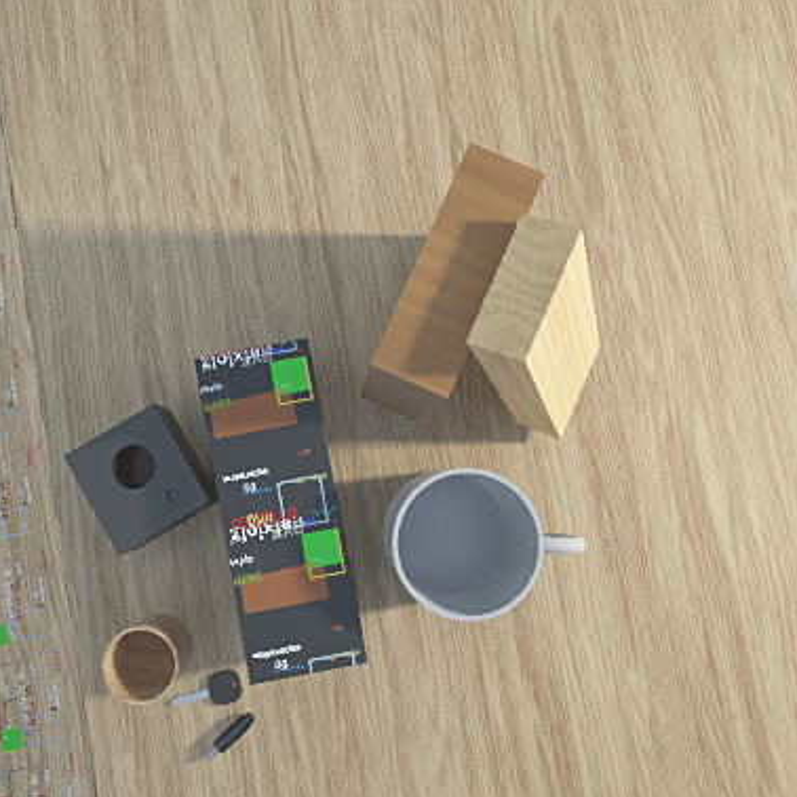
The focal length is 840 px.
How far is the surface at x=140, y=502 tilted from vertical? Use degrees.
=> 90
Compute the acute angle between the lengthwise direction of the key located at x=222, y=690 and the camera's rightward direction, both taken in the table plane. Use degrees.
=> 16
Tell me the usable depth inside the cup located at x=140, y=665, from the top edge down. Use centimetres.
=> 4.9
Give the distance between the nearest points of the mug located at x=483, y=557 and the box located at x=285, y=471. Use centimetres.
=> 2.7
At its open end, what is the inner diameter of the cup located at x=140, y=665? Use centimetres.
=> 4.5
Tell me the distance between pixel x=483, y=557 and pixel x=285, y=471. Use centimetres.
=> 16.8
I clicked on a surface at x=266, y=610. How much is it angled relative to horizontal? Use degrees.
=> 0
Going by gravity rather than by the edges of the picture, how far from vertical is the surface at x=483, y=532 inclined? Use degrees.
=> 90
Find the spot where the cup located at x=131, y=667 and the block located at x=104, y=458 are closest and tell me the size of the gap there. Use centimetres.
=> 4.7
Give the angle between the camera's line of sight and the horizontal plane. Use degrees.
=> 83
